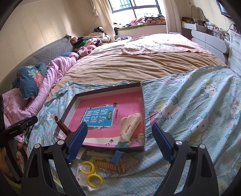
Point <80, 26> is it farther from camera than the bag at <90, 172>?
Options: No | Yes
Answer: Yes
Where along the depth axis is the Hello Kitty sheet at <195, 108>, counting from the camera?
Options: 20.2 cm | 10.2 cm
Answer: 20.2 cm
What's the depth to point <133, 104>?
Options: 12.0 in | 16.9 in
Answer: 12.0 in
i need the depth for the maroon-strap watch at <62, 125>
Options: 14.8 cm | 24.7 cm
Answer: 24.7 cm
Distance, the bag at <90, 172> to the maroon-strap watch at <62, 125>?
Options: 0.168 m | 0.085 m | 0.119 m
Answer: 0.168 m
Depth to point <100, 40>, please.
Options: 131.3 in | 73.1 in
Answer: 73.1 in
